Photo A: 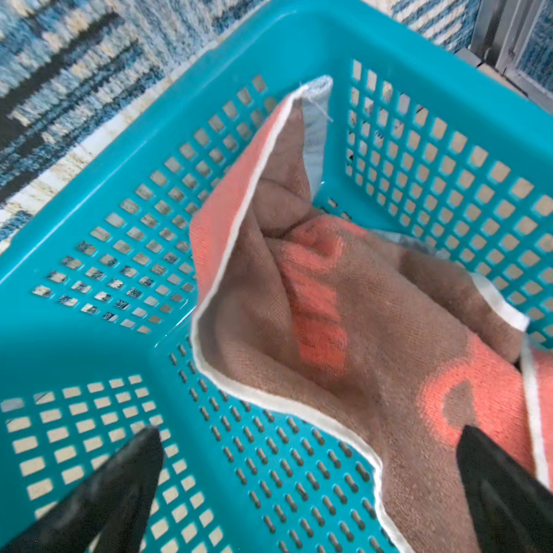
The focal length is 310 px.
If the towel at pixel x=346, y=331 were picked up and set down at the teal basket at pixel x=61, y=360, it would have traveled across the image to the left.
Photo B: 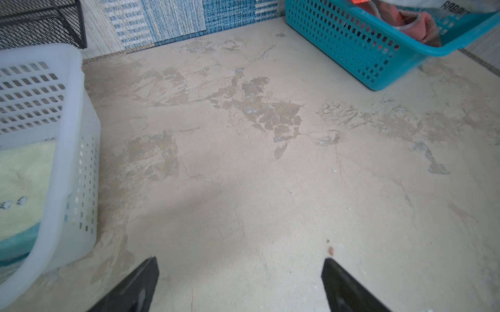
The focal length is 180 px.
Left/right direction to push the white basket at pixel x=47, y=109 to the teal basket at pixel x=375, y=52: right.
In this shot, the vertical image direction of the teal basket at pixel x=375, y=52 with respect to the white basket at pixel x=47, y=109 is up.
